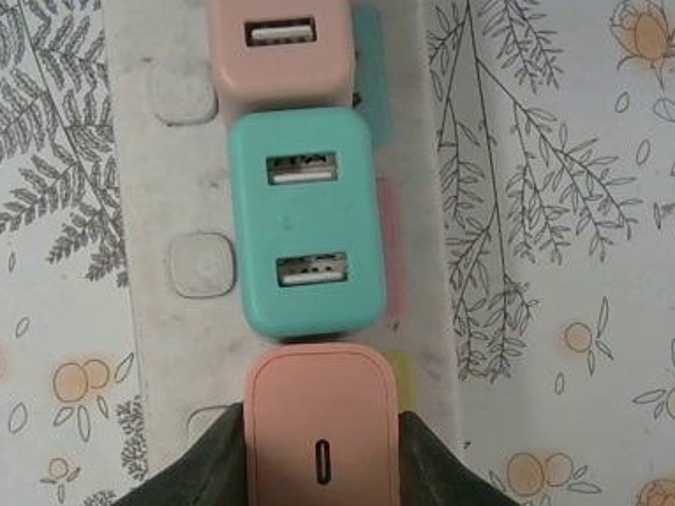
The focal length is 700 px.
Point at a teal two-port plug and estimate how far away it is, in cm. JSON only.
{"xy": [302, 163], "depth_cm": 12.3}
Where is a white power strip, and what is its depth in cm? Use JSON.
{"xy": [196, 339], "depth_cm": 16.7}
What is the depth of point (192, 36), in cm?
16.4
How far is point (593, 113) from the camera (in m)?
0.201
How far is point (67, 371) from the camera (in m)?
0.195
